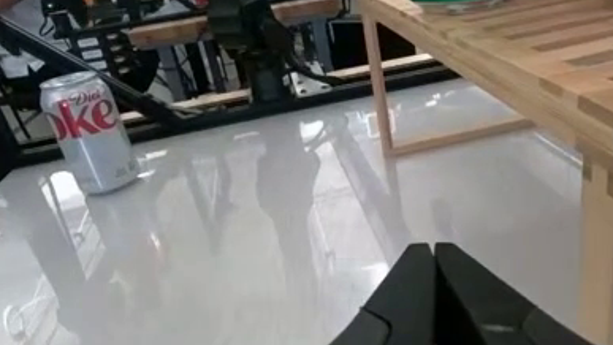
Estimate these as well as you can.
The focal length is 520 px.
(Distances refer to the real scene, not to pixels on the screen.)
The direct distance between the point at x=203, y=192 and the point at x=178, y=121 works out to 22.8 cm.
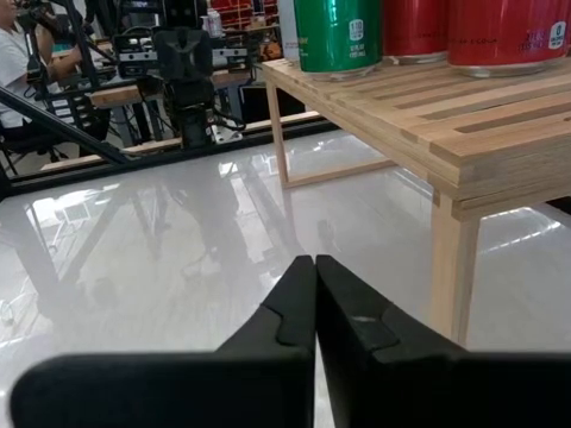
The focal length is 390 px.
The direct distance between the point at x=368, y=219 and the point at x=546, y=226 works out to 17.7 cm.
